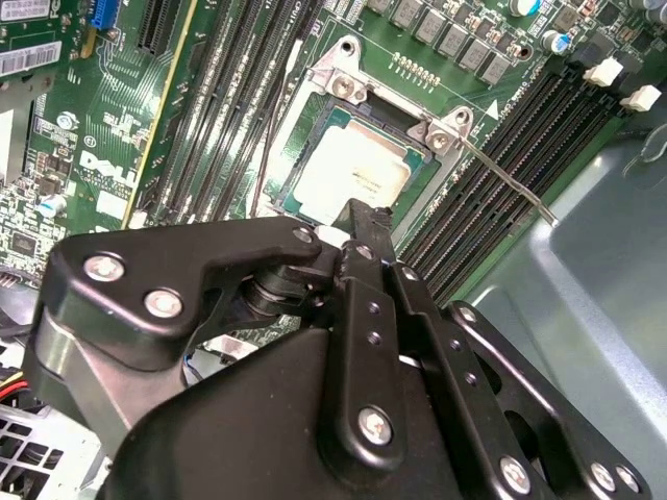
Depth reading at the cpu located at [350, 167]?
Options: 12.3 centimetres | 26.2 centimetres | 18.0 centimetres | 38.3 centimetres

18.0 centimetres

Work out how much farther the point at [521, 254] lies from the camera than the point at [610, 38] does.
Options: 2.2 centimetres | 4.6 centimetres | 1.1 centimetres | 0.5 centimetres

4.6 centimetres

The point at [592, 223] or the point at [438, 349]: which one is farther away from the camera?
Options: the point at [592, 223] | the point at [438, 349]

the point at [592, 223]

